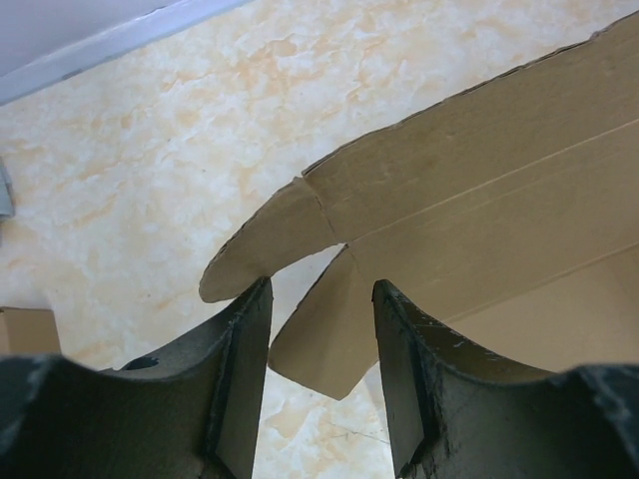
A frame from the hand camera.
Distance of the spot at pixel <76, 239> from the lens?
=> ~423 mm
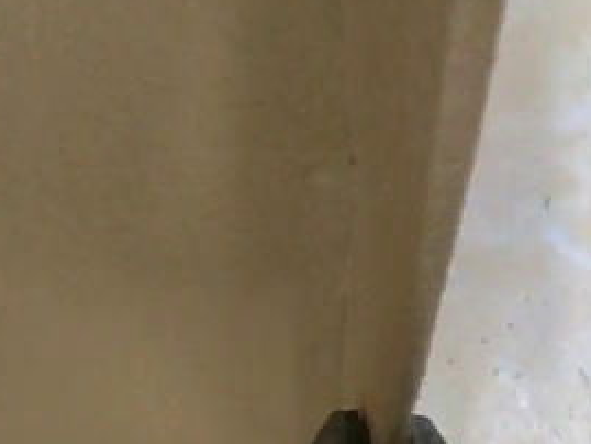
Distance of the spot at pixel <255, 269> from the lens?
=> ~217 mm
